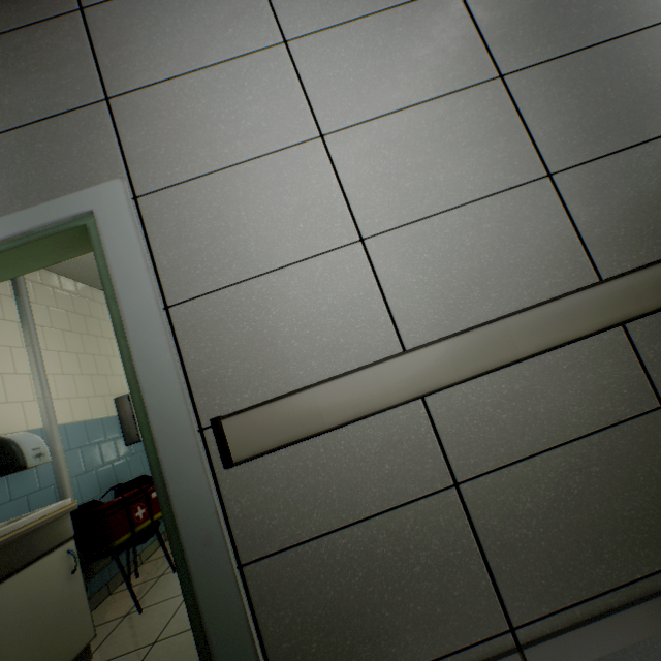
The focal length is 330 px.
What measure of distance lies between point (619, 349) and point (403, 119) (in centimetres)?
125

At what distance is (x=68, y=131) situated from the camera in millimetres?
1411

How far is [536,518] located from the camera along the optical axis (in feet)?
3.82

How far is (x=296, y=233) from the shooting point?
1.33 meters

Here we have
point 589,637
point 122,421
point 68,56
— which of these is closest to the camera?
point 589,637

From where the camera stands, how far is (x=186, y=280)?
1.31 meters

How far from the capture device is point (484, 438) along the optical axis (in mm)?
1206

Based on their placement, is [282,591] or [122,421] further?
[122,421]

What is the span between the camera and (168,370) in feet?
4.03

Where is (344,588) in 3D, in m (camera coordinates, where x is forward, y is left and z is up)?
(1.14, -0.05, -0.89)

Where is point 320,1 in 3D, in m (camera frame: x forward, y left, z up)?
(1.48, 0.04, 1.48)

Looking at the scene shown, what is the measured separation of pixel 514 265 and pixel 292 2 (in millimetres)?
1525

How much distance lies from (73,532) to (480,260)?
9.75 ft

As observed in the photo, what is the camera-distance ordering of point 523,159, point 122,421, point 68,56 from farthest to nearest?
point 122,421 > point 68,56 > point 523,159

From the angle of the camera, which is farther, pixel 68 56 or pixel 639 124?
pixel 68 56

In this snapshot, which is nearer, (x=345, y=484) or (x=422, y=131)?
(x=345, y=484)

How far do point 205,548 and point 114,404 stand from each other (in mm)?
3522

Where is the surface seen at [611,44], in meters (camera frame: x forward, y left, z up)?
(1.43, -1.22, 1.24)

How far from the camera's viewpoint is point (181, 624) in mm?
2121

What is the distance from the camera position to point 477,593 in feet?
3.72

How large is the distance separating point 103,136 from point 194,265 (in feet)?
2.34

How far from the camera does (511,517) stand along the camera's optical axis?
1166 millimetres

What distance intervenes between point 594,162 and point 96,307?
5012mm
